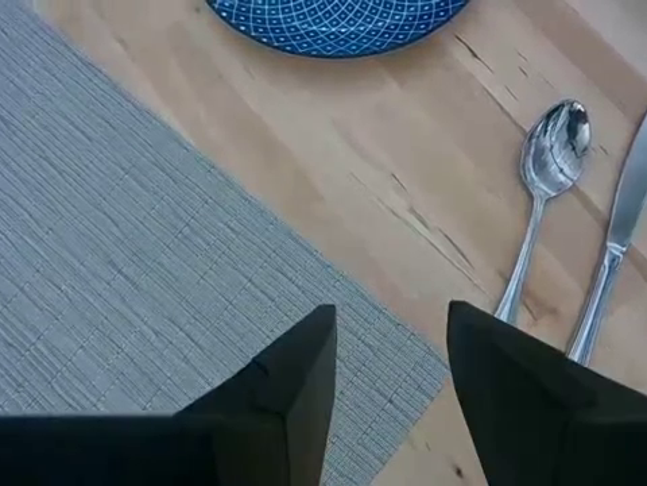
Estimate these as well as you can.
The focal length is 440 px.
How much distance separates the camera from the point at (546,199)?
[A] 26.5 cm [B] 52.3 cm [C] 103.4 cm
A
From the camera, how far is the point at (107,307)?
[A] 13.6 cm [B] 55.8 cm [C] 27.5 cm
C
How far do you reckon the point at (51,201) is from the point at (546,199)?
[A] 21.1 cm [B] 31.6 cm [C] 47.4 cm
B
